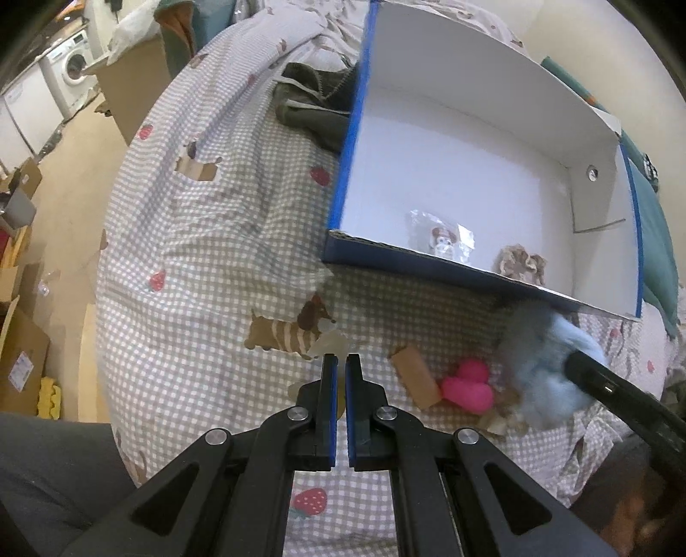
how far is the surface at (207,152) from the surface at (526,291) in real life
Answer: about 32 cm
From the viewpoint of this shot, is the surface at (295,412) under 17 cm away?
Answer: yes
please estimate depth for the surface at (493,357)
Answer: about 22 cm
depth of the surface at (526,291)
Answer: about 14 cm
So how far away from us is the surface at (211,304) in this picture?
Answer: about 19 cm
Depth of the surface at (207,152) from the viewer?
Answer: about 23 cm
